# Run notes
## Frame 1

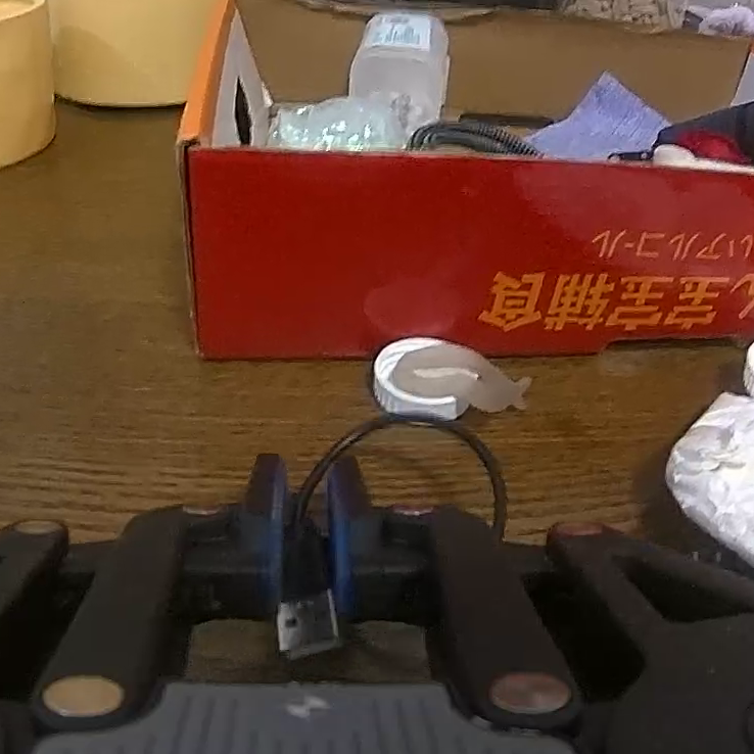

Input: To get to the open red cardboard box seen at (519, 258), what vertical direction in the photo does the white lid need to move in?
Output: up
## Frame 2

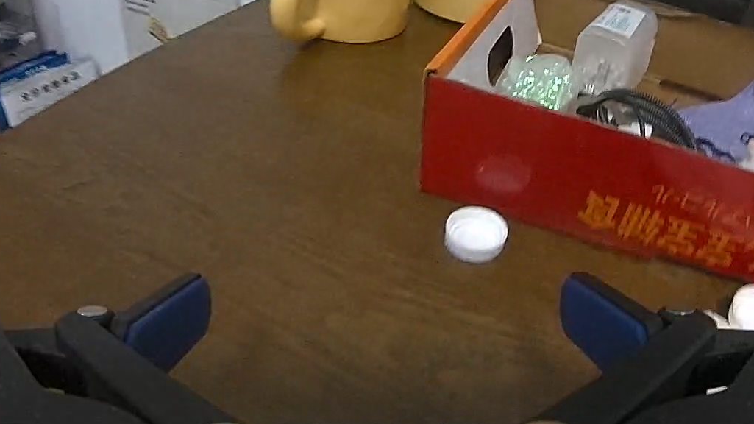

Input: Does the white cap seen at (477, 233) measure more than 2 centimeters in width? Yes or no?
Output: yes
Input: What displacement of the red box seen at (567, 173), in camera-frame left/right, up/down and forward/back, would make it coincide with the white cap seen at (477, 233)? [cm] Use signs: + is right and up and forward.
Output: (-4.1, -2.9, 1.1)
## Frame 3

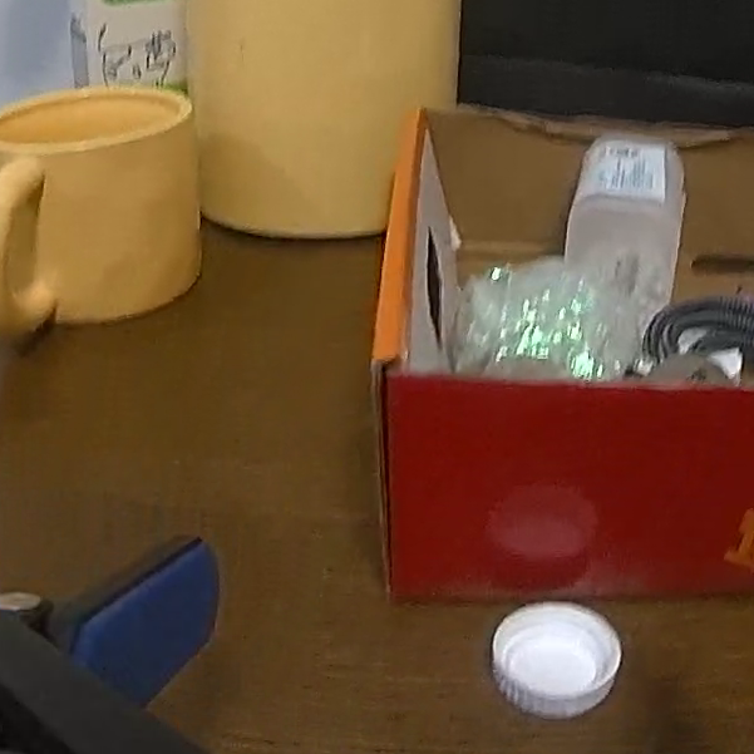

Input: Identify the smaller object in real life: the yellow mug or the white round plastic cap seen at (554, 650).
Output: white round plastic cap
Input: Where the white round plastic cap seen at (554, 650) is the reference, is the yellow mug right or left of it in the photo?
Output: left
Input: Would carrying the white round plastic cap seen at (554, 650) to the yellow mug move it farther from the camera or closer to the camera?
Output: farther
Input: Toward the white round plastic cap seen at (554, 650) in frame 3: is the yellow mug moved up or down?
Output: down
